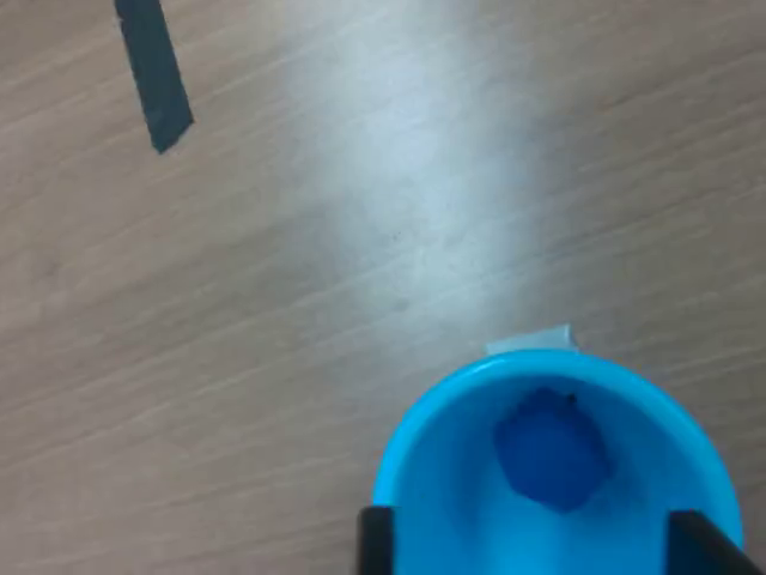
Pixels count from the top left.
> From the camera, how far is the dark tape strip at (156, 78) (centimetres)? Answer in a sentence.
From where the picture was taken, the dark tape strip at (156, 78) is about 34.8 cm away.
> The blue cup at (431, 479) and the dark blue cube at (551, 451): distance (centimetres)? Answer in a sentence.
The estimated distance from the dark blue cube at (551, 451) to the blue cup at (431, 479) is 4.5 cm.
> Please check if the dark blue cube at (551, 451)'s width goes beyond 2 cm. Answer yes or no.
Yes.
